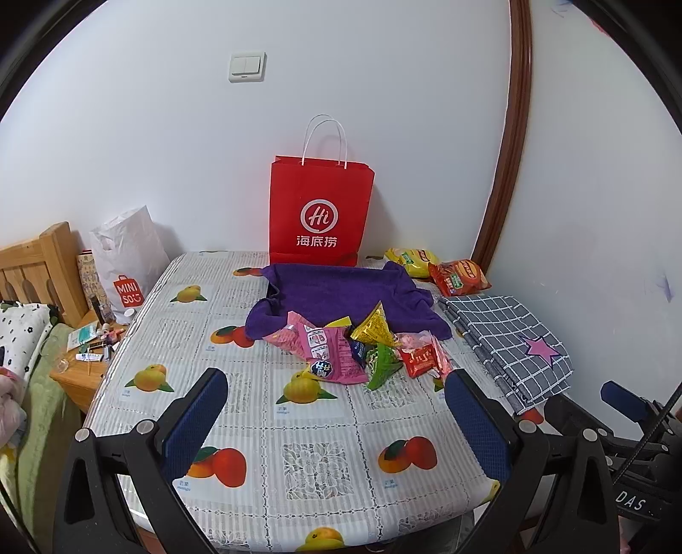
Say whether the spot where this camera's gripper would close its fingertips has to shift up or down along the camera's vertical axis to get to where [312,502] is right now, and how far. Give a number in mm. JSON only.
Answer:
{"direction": "down", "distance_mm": 196}

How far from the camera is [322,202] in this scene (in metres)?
0.56

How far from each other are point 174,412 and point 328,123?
68.4cm

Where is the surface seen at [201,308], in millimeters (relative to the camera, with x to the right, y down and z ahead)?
(-277, 25, 486)

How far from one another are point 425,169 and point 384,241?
257 millimetres

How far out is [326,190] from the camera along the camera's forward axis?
54.2 centimetres

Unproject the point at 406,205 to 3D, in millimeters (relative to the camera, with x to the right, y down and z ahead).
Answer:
(208, -269, 725)

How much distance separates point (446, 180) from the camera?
27.23 inches

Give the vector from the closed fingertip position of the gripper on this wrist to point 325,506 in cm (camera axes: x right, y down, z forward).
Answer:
(-1.2, 19.9, 9.2)

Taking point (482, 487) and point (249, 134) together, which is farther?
point (249, 134)

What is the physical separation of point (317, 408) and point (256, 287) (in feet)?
1.10

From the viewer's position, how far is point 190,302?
49.4cm

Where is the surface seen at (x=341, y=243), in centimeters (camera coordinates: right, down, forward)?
(1.2, -12.8, 63.4)

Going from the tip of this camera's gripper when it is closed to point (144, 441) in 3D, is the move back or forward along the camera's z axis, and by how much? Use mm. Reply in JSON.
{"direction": "back", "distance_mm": 76}

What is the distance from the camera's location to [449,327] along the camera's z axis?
51.4 centimetres

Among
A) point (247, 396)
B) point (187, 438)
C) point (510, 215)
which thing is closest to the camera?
point (187, 438)

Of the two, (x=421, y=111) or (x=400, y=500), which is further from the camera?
(x=421, y=111)

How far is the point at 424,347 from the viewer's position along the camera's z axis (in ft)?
1.39

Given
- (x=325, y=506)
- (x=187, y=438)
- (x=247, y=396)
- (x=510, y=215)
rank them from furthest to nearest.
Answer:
(x=510, y=215) → (x=247, y=396) → (x=325, y=506) → (x=187, y=438)

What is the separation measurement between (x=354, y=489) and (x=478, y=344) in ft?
1.23

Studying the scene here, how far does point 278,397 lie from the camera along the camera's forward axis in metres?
0.35

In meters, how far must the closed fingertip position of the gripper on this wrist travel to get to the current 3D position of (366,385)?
0.28

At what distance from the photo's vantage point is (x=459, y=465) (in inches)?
10.74

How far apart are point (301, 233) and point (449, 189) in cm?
48.3

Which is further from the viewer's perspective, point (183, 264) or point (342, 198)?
point (183, 264)

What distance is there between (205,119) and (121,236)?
36.0 centimetres

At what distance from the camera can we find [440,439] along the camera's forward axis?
0.31 meters
